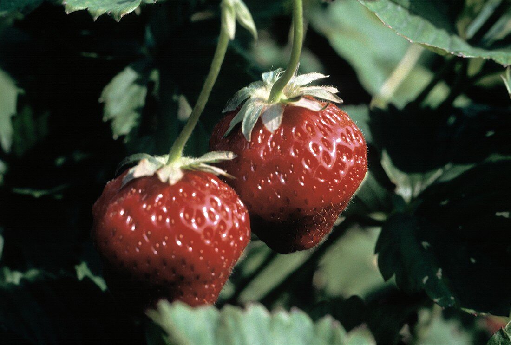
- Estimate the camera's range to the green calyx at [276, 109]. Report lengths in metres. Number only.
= 0.207
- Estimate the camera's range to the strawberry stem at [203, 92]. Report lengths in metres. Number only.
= 0.189
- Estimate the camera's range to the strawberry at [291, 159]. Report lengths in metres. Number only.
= 0.204
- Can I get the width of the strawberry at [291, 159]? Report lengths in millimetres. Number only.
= 31
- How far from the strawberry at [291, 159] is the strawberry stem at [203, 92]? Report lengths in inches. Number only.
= 1.1
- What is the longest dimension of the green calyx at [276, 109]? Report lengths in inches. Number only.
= 1.0
